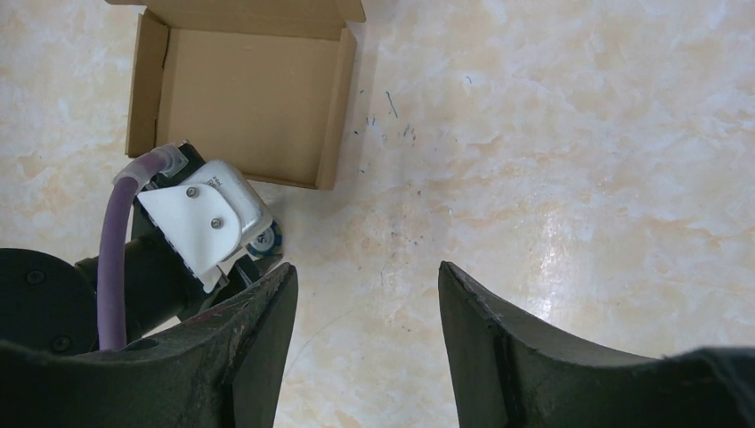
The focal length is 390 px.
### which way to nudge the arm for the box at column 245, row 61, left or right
Left

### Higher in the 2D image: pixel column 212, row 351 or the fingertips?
The fingertips

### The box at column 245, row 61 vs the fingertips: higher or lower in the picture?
Higher

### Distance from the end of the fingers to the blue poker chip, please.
~23.4 cm

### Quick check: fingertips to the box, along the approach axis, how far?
~26.1 cm

